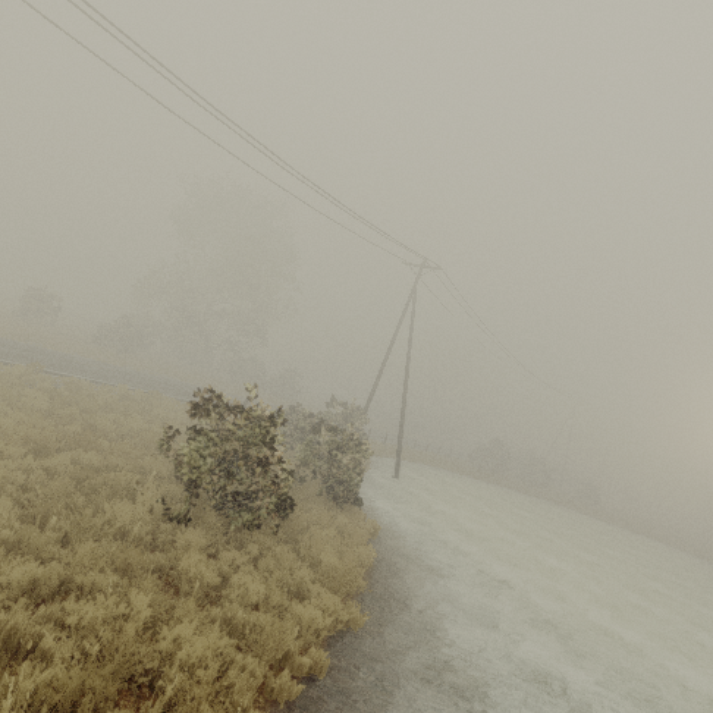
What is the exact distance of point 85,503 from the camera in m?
8.47

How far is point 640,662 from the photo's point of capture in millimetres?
11451

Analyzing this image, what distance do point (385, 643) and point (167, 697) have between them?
13.7 ft

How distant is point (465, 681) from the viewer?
24.8ft

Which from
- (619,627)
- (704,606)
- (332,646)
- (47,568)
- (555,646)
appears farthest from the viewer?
(704,606)

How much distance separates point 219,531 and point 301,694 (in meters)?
3.85

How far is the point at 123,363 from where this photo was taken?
103ft

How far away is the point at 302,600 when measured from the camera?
8061mm

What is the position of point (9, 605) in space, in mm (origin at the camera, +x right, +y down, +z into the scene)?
(-3812, 2751, 5150)

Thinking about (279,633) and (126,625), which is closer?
(126,625)

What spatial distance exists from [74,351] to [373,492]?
2245cm

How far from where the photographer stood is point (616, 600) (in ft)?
55.3

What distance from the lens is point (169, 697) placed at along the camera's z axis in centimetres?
466

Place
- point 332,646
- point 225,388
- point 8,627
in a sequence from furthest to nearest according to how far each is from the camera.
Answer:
point 225,388
point 332,646
point 8,627

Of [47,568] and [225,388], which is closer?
[47,568]

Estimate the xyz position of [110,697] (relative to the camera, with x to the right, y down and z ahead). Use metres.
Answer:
(-2.26, 3.16, 4.30)

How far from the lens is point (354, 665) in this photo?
6837 millimetres

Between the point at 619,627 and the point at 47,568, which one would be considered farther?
the point at 619,627

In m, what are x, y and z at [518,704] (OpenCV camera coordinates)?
(2.61, 5.62, 7.45)

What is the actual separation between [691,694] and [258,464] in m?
11.3
